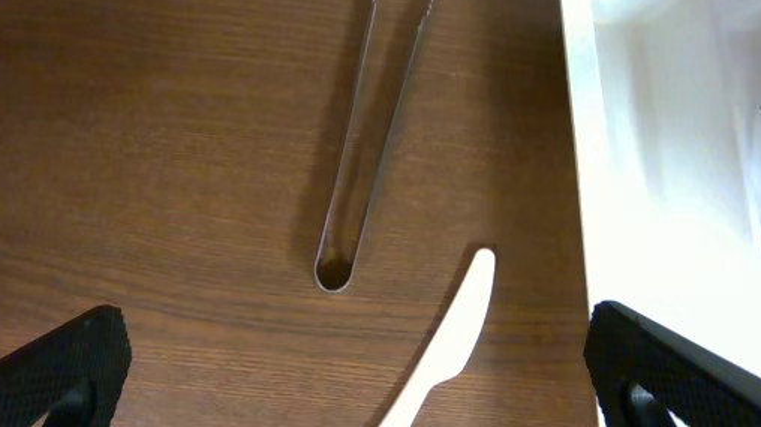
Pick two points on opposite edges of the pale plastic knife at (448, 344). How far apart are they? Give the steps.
True size ≈ 2.2 cm
Endpoints: (434, 337), (468, 356)
Size in pixels = √((468 - 434)² + (356 - 337)²) = 39 px
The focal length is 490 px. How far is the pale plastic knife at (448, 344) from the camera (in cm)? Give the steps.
Depth = focal length · true size / size in pixels = 490 · 2.2 / 39 = 27.6 cm
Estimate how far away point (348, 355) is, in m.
0.27
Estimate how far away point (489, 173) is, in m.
0.30
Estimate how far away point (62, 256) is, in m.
0.28
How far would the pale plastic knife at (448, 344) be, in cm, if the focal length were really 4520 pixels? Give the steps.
Depth = focal length · true size / size in pixels = 4520 · 2.2 / 39 = 255.0 cm
